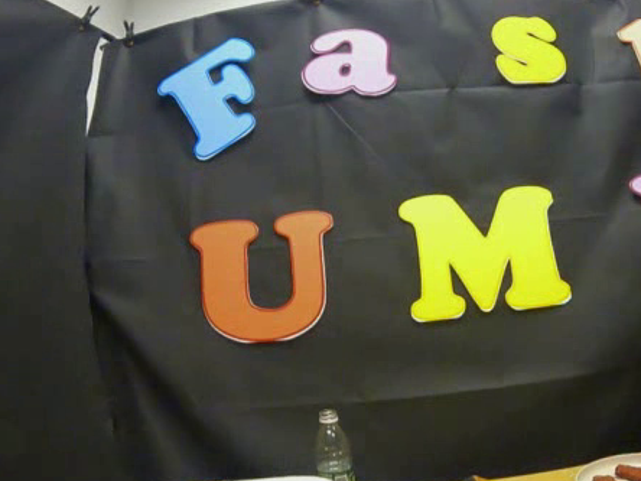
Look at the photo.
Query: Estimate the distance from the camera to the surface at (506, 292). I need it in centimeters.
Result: 90.8 centimeters
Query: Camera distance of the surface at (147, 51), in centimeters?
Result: 115.6 centimeters
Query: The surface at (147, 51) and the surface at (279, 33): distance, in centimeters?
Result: 38.2 centimeters
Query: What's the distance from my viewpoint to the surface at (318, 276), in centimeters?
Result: 97.6 centimeters
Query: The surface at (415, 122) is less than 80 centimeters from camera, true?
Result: No
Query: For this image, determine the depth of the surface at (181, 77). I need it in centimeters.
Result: 111.2 centimeters
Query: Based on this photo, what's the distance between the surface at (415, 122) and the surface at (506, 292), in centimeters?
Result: 48.4 centimeters
